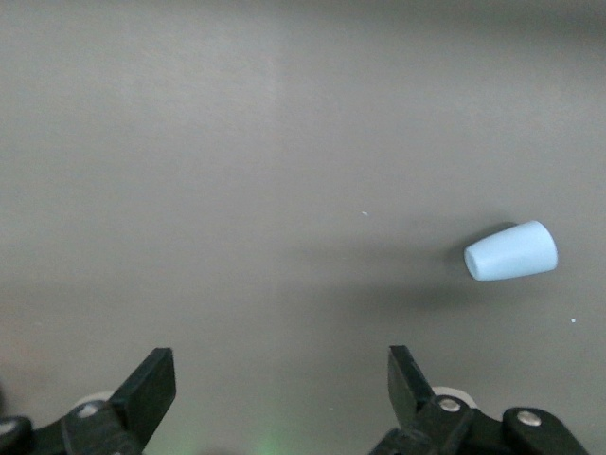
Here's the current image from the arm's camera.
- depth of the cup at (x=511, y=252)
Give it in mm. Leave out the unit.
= 518
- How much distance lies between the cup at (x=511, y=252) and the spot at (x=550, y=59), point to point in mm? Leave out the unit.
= 286
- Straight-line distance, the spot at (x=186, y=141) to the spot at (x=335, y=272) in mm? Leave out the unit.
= 299
